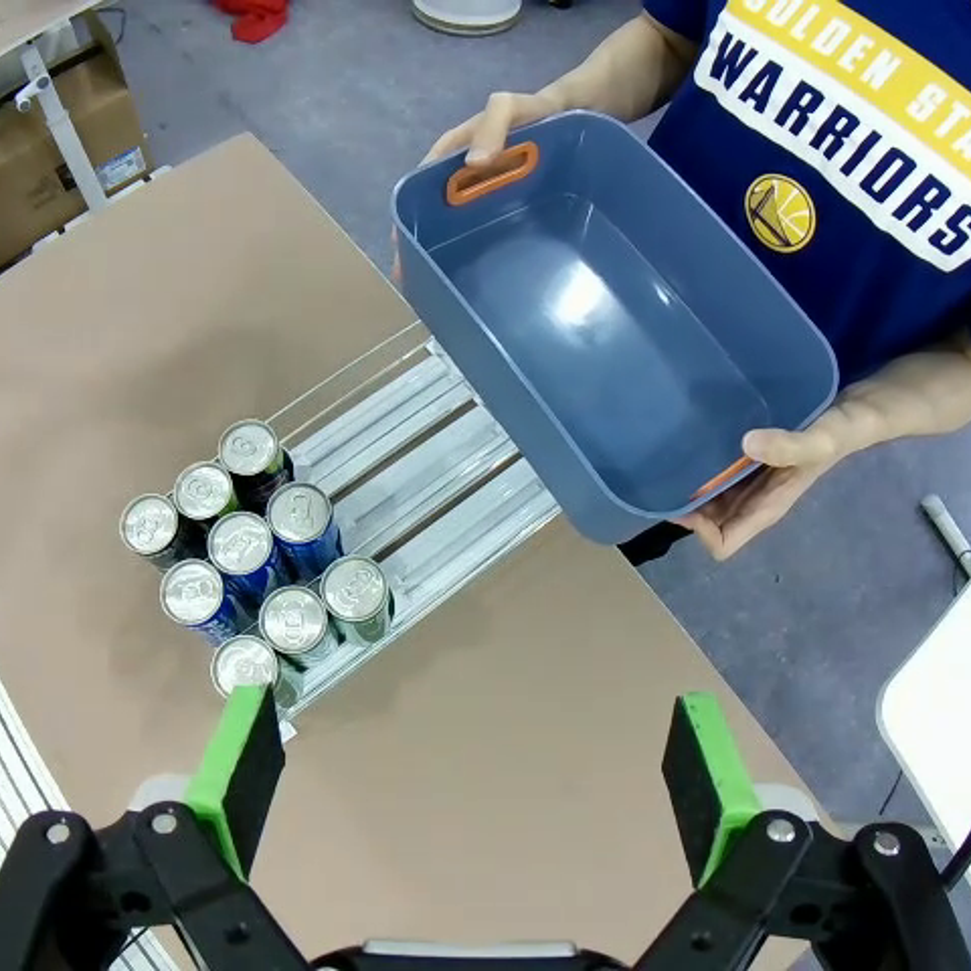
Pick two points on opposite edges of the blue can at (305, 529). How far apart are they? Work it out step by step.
True size ≈ 4.6 cm
Endpoints: (278, 541), (332, 518)
Size in pixels = √((332 − 278)² + (541 − 518)²) = 59 px
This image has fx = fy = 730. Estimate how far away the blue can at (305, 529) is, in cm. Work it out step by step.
Distance from the camera = focal length × true size ÷ size in pixels = 730 × 4.6 ÷ 59 = 56.9 cm
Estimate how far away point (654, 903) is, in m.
0.603
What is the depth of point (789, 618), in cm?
167.6
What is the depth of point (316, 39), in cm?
214.6
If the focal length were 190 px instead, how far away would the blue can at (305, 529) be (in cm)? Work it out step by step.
Distance from the camera = focal length × true size ÷ size in pixels = 190 × 4.6 ÷ 59 = 14.8 cm
